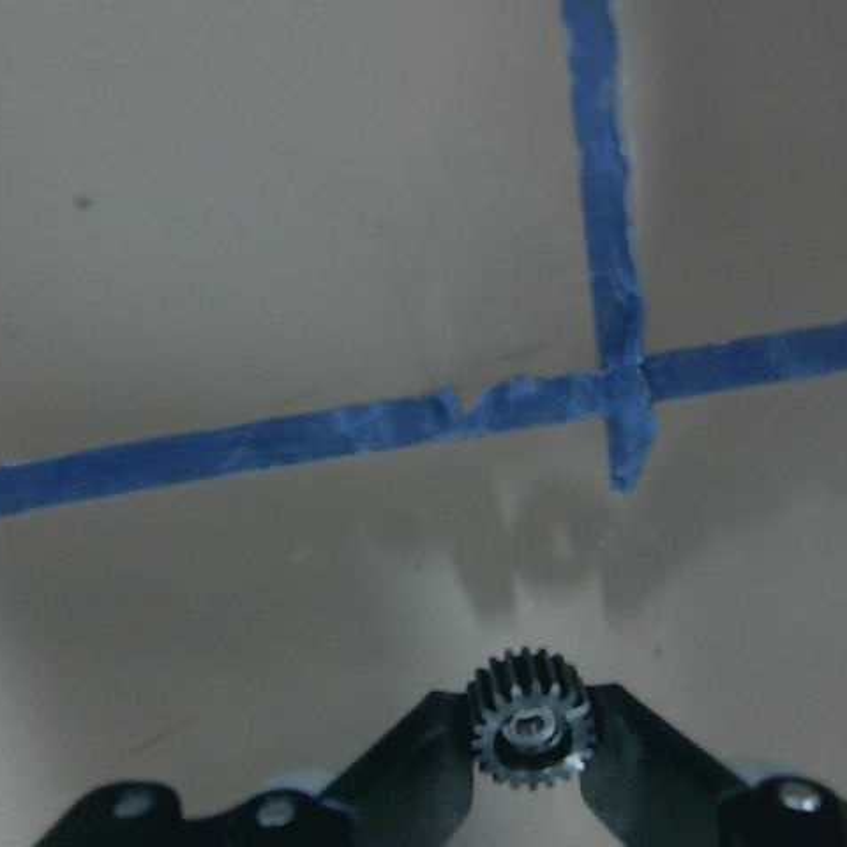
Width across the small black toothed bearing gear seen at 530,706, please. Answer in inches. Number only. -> 0.8
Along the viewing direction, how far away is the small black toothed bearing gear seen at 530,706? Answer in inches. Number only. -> 5.5
